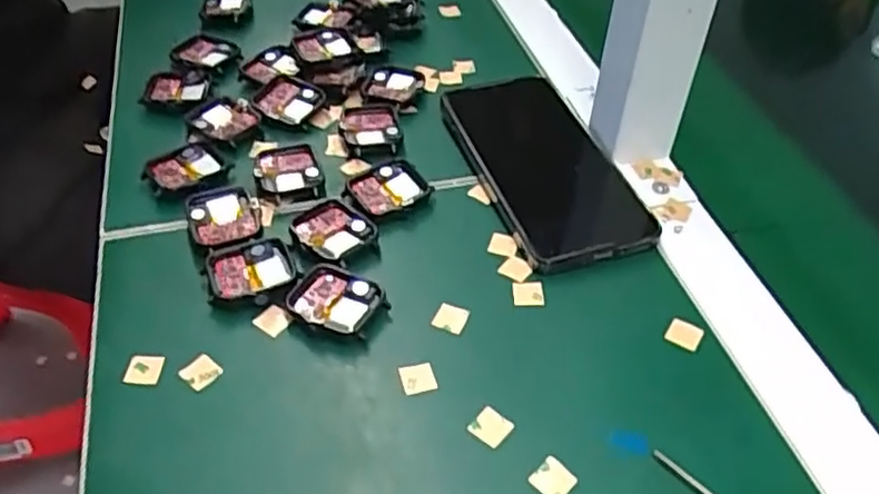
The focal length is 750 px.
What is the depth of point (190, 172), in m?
0.447
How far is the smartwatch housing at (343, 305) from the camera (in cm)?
37.9
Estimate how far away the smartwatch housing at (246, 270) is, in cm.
39.1
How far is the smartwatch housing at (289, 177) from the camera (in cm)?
44.9
